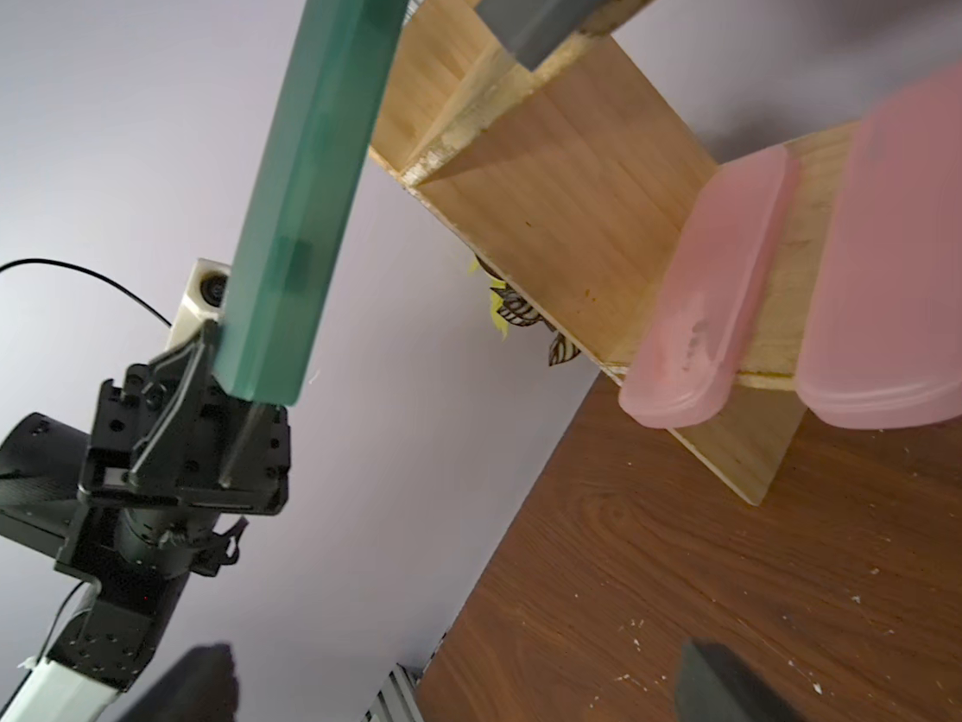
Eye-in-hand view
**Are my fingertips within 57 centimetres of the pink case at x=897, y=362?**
yes

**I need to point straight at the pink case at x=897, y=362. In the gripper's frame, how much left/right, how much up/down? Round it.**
Right: 20 centimetres, down: 3 centimetres.

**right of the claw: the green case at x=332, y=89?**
no

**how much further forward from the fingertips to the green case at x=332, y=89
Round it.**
About 17 centimetres.

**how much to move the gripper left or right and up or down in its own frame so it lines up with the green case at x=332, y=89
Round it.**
Left: 4 centimetres, up: 7 centimetres.

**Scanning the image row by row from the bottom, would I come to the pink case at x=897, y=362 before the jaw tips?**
No.

